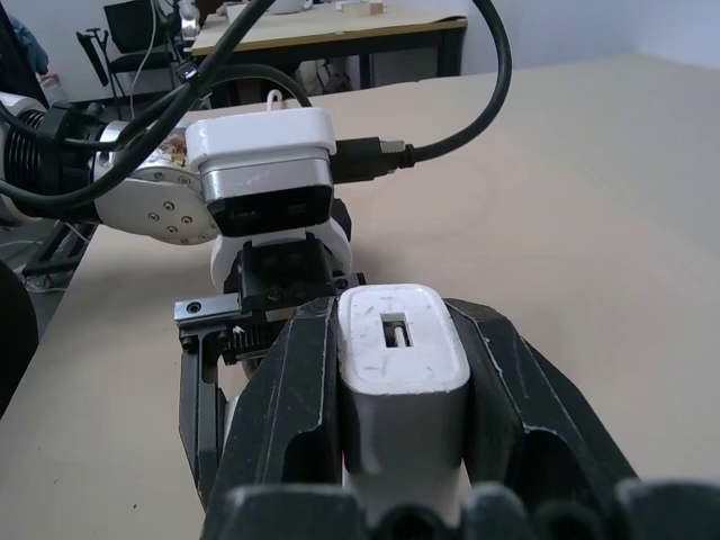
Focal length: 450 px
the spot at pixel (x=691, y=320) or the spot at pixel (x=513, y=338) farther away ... The spot at pixel (x=691, y=320)
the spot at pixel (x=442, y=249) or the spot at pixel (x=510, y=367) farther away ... The spot at pixel (x=442, y=249)
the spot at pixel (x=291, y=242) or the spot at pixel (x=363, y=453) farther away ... The spot at pixel (x=291, y=242)
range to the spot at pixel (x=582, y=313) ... 262 mm
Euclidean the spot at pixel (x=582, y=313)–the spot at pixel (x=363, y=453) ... 230 mm
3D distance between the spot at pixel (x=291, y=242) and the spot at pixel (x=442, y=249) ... 152 mm
